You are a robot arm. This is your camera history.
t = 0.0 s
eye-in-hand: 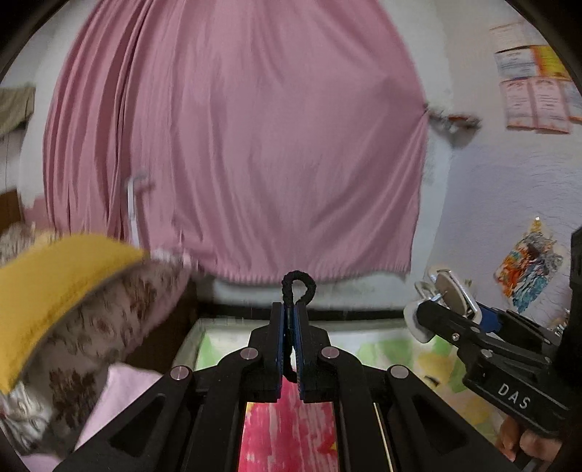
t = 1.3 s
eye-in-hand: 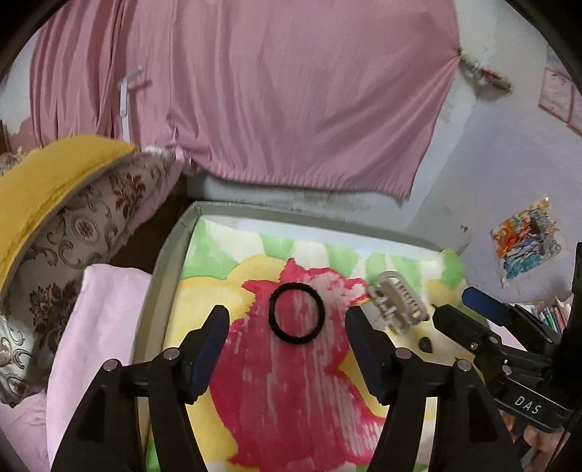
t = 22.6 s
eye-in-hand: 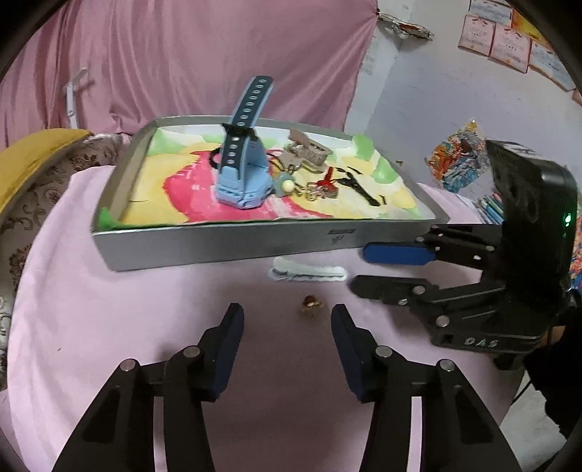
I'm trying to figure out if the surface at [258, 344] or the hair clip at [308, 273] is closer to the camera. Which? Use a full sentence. For the surface at [258, 344] versus the hair clip at [308, 273], closer to the camera is the surface at [258, 344].
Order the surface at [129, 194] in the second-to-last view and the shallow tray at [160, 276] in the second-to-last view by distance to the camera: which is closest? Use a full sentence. Checking the surface at [129, 194] in the second-to-last view against the shallow tray at [160, 276] in the second-to-last view, the one with less depth is the shallow tray at [160, 276] in the second-to-last view.
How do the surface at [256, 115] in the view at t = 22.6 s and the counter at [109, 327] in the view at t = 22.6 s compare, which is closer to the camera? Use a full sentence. Of the surface at [256, 115] in the view at t = 22.6 s and the counter at [109, 327] in the view at t = 22.6 s, the one in front from the camera's view is the counter at [109, 327] in the view at t = 22.6 s.
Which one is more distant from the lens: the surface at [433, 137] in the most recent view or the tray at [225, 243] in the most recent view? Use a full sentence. Of the surface at [433, 137] in the most recent view and the tray at [225, 243] in the most recent view, the camera is farther from the surface at [433, 137] in the most recent view.
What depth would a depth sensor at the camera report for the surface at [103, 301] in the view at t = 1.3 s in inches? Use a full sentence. From the lens, the surface at [103, 301] in the view at t = 1.3 s is about 5.6 in away.
